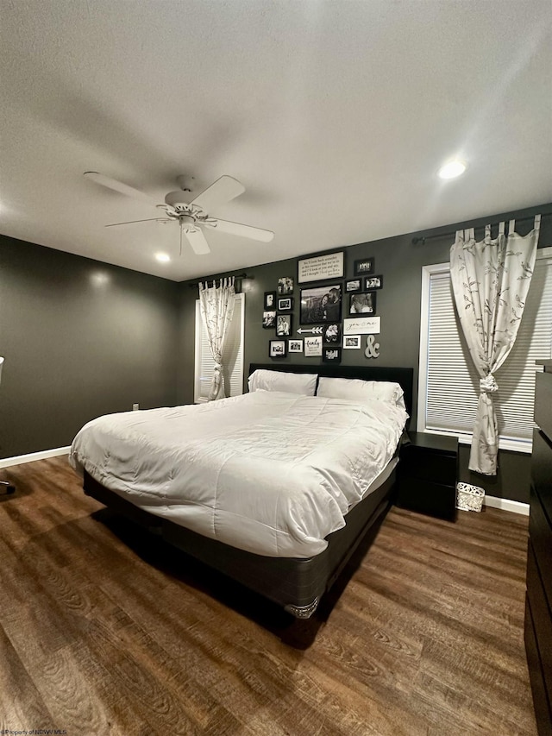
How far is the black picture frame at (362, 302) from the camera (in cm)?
347.2
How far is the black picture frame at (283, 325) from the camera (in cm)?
407.4
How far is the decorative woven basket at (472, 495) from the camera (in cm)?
272.7
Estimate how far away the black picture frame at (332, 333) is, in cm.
367.8
